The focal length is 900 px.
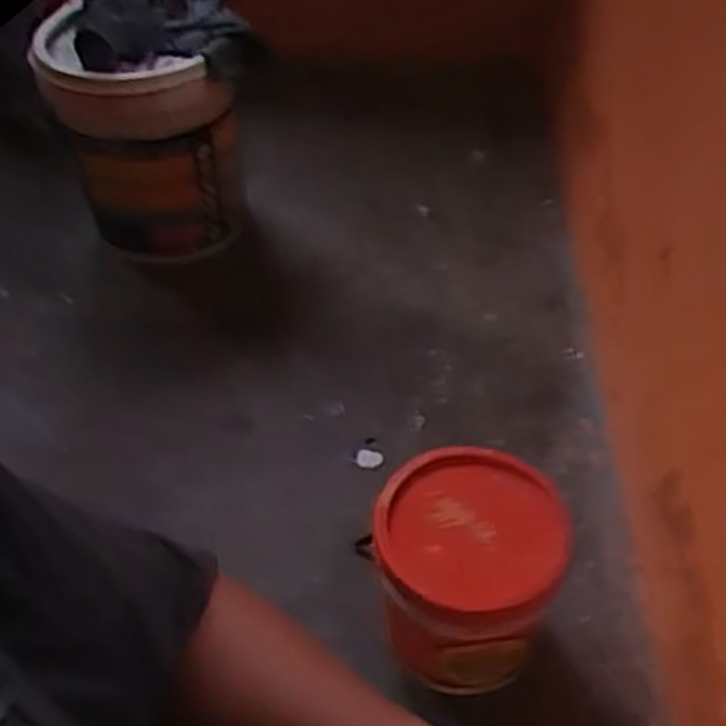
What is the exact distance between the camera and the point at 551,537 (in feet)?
2.952

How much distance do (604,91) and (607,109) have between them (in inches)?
1.34

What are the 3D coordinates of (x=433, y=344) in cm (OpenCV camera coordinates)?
(10.7, -2.8, 135.8)

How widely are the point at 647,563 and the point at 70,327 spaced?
947 mm

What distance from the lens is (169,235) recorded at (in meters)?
1.505

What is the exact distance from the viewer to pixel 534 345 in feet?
4.275

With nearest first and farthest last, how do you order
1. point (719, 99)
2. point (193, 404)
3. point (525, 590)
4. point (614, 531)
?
point (525, 590)
point (614, 531)
point (719, 99)
point (193, 404)

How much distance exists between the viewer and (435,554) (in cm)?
88.6

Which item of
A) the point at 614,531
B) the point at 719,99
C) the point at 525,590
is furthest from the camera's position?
the point at 719,99

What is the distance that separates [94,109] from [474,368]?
0.674 m

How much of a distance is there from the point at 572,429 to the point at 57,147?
0.910 metres

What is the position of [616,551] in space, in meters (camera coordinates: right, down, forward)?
(0.307, 0.229, 1.087)

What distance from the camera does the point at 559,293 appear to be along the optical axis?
153.9 centimetres

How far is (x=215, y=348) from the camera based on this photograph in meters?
1.439

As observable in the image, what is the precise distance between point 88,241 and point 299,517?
0.615m

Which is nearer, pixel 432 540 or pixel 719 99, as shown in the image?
pixel 432 540

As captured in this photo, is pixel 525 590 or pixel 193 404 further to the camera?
pixel 193 404

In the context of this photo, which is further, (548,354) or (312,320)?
(312,320)

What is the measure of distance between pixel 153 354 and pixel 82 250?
0.746ft

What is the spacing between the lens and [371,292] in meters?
1.530

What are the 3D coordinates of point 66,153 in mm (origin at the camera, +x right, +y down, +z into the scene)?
(-468, -331, 1439)

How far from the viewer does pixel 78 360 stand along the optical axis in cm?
143.6

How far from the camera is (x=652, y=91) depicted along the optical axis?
129.9 cm
